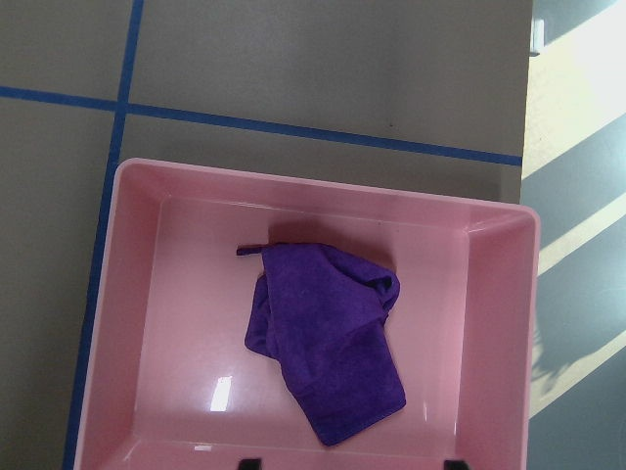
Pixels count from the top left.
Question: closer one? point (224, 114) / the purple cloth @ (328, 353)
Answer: the purple cloth @ (328, 353)

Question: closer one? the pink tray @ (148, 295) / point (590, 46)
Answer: the pink tray @ (148, 295)

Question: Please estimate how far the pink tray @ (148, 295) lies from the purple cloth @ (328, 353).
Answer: around 172 millimeters

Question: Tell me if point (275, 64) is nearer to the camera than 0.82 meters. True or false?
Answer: true

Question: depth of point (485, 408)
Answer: around 398 millimeters

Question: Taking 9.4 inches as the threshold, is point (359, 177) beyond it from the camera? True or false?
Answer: true

